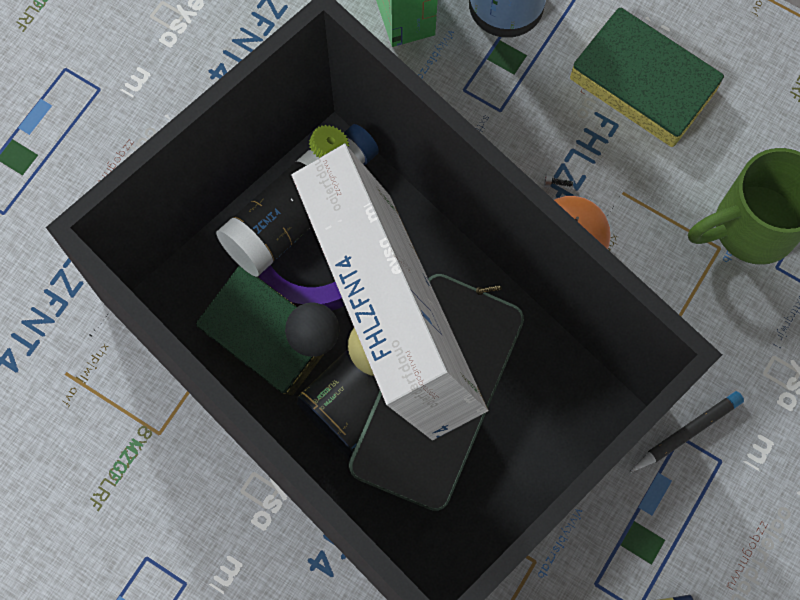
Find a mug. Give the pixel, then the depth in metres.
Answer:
(767, 202), 1.043 metres

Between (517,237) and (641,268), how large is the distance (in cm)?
14.3

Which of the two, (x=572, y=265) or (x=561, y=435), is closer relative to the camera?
(x=572, y=265)

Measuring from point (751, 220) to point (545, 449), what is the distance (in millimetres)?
235

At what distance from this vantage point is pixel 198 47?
1.087 m

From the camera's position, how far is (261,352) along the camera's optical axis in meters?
0.957

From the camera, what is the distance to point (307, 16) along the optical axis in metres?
0.905

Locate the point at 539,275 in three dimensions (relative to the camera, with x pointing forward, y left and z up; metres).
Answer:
(0.964, -0.106, 0.019)

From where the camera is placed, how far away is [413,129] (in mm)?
944

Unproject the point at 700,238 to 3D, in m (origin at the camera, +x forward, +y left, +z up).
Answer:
(1.002, -0.237, 0.049)

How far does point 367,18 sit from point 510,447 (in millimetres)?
392

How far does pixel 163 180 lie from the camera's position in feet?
2.999

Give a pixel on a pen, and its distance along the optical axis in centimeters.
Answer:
(690, 430), 98.0 centimeters

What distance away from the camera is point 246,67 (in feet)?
2.931

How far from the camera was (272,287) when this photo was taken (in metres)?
0.996

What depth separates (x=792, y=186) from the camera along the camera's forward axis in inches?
40.22

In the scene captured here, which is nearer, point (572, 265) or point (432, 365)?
point (432, 365)

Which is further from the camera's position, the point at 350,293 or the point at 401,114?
the point at 401,114

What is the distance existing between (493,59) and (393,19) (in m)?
0.098
